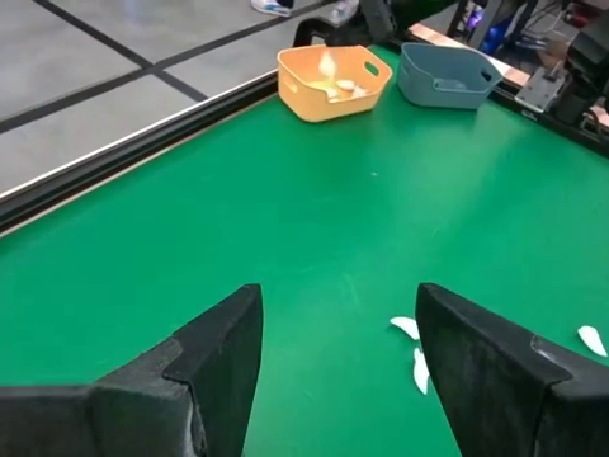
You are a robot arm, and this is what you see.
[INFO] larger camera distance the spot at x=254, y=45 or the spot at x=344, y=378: spot at x=254, y=45
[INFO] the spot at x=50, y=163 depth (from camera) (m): 1.55
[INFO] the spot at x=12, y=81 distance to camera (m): 1.82
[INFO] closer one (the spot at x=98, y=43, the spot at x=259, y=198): spot at x=259, y=198
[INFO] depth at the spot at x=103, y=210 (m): 0.41
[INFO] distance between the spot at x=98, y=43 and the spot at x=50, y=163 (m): 0.98
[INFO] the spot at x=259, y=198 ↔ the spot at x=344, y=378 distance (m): 0.22
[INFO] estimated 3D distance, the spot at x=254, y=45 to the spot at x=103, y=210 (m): 2.41
